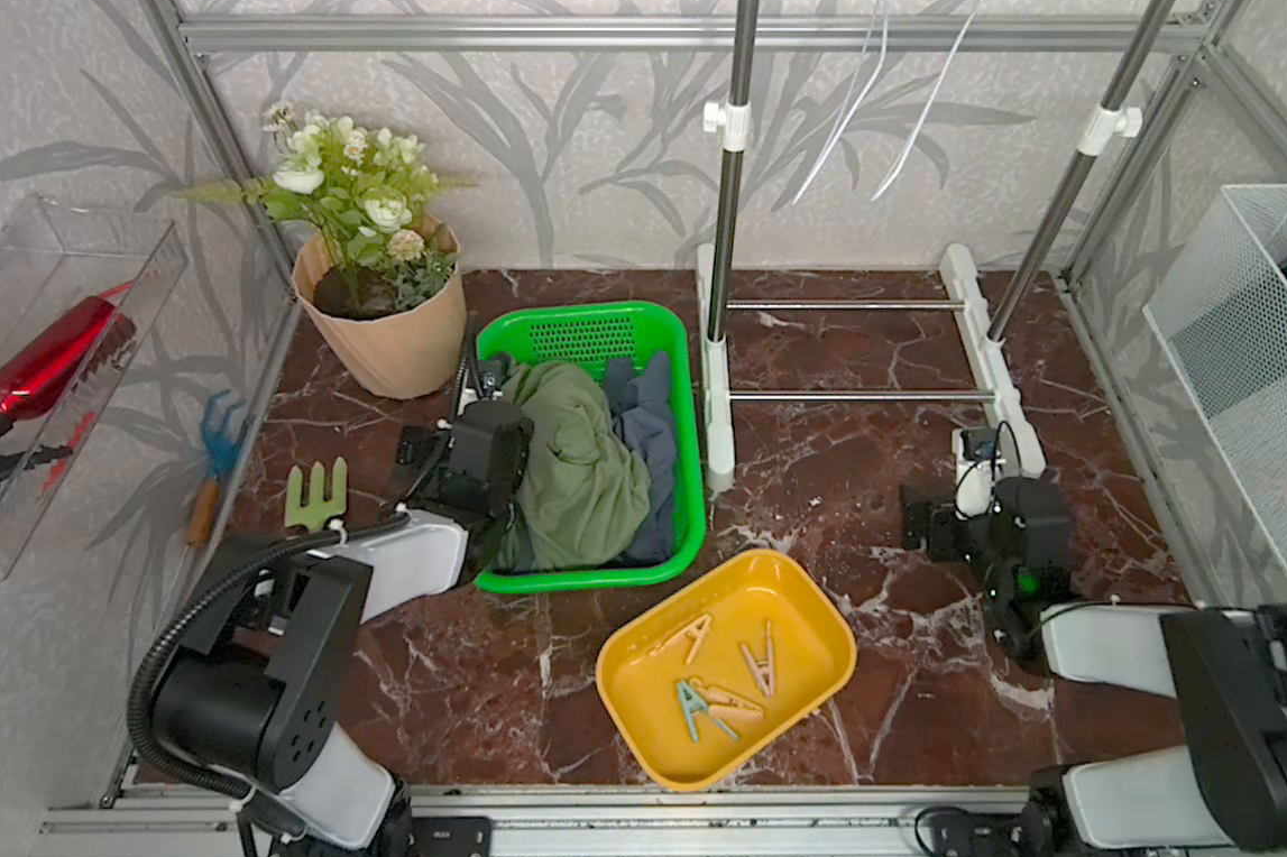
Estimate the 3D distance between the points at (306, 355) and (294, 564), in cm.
68.4
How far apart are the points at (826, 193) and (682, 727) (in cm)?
72.6
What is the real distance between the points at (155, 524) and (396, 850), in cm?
50.2
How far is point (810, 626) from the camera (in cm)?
88.3
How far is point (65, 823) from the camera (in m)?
0.778
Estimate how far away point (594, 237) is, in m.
1.232
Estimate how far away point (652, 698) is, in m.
0.841
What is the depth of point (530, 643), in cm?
88.4
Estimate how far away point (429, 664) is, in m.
0.872
